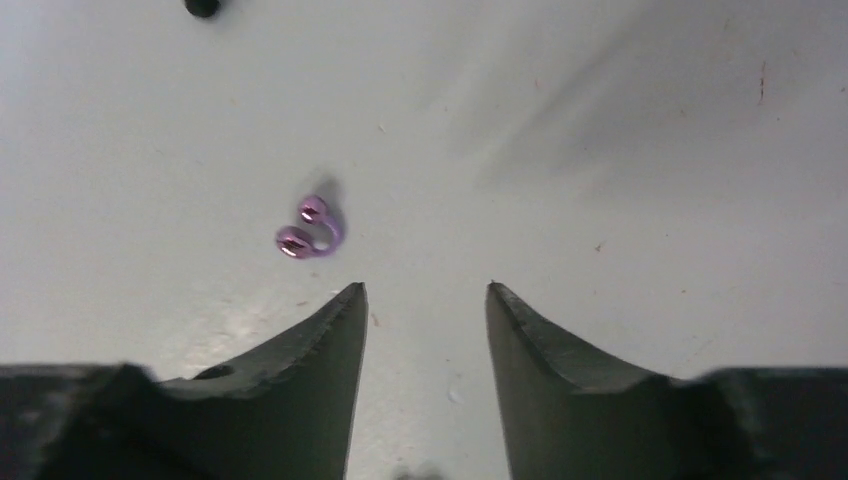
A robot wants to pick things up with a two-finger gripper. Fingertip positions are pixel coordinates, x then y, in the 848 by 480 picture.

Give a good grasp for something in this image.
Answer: [[297, 279], [303, 214]]

